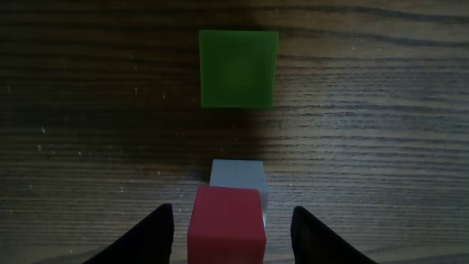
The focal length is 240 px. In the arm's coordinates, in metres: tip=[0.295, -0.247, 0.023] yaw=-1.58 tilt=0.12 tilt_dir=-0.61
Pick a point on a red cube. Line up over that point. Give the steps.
Red cube: at (225, 224)
Going straight down, the gripper lands at: (229, 220)
Error right in the image ~ -0.001 m
Error up in the image ~ 0.011 m
Image right, in the arm's axes = (cos(yaw), sin(yaw)) = (cos(-1.58), sin(-1.58)) = (-0.009, -1.000)
Image up, in the arm's axes = (-sin(yaw), cos(yaw)) = (1.000, -0.009)
Move = error right * image right + error up * image up = -0.001 * (-0.009, -1.000) + 0.011 * (1.000, -0.009) = (0.011, 0.001) m
Goal = tip + move = (0.295, -0.247) + (0.011, 0.001) = (0.306, -0.246) m
Length of the move = sqrt(0.011**2 + 0.001**2) = 0.011 m
Lined up already (within 0.02 m)? 0.011 < 0.02, so yes
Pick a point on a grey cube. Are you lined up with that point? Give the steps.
Grey cube: at (239, 176)
Going straight down, the gripper lands at: (229, 220)
Error right in the image ~ 0.005 m
Error up in the image ~ 0.010 m
Image right, in the arm's axes = (cos(yaw), sin(yaw)) = (cos(-1.58), sin(-1.58)) = (-0.009, -1.000)
Image up, in the arm's axes = (-sin(yaw), cos(yaw)) = (1.000, -0.009)
Move = error right * image right + error up * image up = 0.005 * (-0.009, -1.000) + 0.010 * (1.000, -0.009) = (0.010, -0.005) m
Goal = tip + move = (0.295, -0.247) + (0.010, -0.005) = (0.305, -0.252) m
Length of the move = sqrt(0.010**2 + (-0.005)**2) = 0.011 m
Lined up (within 0.02 m)? 0.011 < 0.02, so yes
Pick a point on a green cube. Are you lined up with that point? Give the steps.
Green cube: at (238, 67)
Going straight down, the gripper lands at: (229, 220)
Error right in the image ~ 0.004 m
Error up in the image ~ 0.059 m
Image right, in the arm's axes = (cos(yaw), sin(yaw)) = (cos(-1.58), sin(-1.58)) = (-0.009, -1.000)
Image up, in the arm's axes = (-sin(yaw), cos(yaw)) = (1.000, -0.009)
Move = error right * image right + error up * image up = 0.004 * (-0.009, -1.000) + 0.059 * (1.000, -0.009) = (0.059, -0.005) m
Goal = tip + move = (0.295, -0.247) + (0.059, -0.005) = (0.354, -0.252) m
Length of the move = sqrt(0.059**2 + (-0.005)**2) = 0.059 m
Lined up (within 0.02 m)? 0.059 >= 0.02, so no
